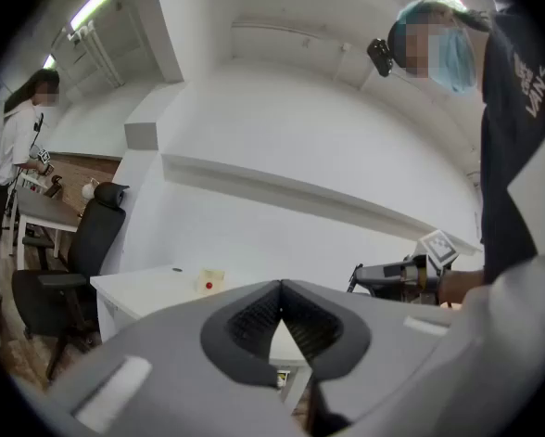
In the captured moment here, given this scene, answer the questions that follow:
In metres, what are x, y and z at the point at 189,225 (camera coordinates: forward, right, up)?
(0.903, -0.583, -0.055)

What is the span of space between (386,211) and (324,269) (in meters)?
0.653

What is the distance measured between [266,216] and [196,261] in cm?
56.3

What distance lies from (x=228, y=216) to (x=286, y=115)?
0.894 meters

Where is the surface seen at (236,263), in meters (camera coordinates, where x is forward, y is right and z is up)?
(0.876, -0.232, -0.291)

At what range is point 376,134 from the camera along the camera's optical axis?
0.977m

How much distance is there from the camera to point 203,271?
629 mm

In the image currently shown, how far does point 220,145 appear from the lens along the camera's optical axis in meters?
0.854

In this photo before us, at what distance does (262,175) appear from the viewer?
2.910 feet

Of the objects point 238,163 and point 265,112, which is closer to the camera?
point 238,163

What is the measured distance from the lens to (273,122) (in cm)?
91.5

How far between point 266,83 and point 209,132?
798 mm

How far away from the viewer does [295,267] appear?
89.0 cm

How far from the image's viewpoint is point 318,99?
1009 mm

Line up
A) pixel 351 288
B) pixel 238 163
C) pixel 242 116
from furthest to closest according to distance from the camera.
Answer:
1. pixel 242 116
2. pixel 238 163
3. pixel 351 288

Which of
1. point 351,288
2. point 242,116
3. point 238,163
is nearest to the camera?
point 351,288

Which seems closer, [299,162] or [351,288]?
[351,288]

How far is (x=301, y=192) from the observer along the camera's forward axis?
3.272 feet

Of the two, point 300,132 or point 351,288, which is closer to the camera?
point 351,288

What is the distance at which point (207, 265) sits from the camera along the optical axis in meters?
0.858

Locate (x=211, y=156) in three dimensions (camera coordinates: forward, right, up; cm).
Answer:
(83.4, -40.2, 40.9)

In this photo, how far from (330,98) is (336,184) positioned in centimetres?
95.3

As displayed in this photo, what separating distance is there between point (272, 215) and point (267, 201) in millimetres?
107
